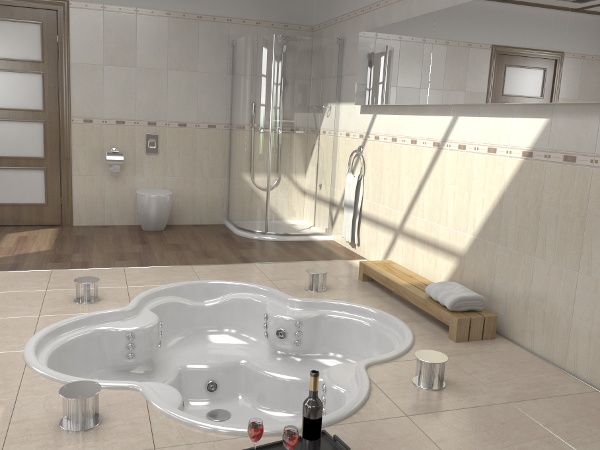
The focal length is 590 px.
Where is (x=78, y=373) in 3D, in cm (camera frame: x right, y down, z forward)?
(-122, 82, 322)

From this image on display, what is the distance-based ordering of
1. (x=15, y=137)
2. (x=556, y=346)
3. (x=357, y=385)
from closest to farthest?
(x=357, y=385) < (x=556, y=346) < (x=15, y=137)

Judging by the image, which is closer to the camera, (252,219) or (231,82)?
(252,219)

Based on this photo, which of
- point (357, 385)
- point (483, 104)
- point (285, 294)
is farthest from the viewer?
point (285, 294)

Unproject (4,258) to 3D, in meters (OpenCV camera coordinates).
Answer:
(-2.26, 0.26, 4.46)

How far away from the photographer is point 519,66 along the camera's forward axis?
10.1ft

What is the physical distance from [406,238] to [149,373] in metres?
2.08

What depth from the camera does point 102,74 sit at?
5645 mm

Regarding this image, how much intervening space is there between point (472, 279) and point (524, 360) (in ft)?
2.35

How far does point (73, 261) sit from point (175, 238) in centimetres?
117

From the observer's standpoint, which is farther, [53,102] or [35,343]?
[53,102]

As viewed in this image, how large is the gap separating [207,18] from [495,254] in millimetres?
3903

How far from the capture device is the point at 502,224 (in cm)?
336

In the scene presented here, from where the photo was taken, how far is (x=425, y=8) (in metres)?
4.11

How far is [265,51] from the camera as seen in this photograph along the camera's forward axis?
5360 millimetres

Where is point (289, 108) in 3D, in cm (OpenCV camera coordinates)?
(-10, -108, 542)

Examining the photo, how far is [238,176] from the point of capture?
5.80 m

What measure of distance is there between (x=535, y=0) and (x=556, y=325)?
1642 millimetres

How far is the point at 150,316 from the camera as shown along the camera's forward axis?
3505 millimetres

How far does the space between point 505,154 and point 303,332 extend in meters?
1.60

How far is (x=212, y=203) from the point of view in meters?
6.23

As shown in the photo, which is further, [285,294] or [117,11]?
[117,11]

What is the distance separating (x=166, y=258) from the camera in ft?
15.5
